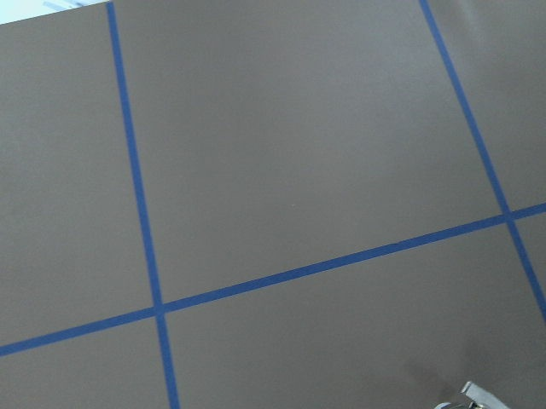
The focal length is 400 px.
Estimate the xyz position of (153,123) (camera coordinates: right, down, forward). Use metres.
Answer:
(-0.142, -0.099, 0.472)

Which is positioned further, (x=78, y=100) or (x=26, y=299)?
(x=78, y=100)

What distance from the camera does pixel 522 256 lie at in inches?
17.50

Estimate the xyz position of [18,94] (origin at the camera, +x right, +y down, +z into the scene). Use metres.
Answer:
(-0.308, -0.136, 0.477)

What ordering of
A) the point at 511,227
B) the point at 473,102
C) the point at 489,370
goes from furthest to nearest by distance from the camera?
the point at 473,102 > the point at 511,227 > the point at 489,370

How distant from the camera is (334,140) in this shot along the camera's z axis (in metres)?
0.472

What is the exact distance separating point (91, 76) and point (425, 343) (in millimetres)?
495

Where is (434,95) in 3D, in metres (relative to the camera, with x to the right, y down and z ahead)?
(0.199, -0.136, 0.488)

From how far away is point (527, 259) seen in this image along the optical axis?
1.457 ft

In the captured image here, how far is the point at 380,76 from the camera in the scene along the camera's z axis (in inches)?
19.40

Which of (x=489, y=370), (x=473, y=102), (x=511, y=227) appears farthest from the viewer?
(x=473, y=102)

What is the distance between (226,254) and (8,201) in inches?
10.00

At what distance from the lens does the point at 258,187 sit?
0.456 metres

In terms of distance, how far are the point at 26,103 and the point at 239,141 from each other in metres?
0.261

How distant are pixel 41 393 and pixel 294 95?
16.82 inches

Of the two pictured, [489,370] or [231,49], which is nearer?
[489,370]

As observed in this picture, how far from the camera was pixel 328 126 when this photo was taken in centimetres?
47.5

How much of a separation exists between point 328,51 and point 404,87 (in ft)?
0.347

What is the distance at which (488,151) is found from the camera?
473mm

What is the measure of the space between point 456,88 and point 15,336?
1.898 ft

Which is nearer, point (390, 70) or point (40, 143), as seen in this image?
point (40, 143)

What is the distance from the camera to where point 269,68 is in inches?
19.36

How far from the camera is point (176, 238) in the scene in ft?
1.447
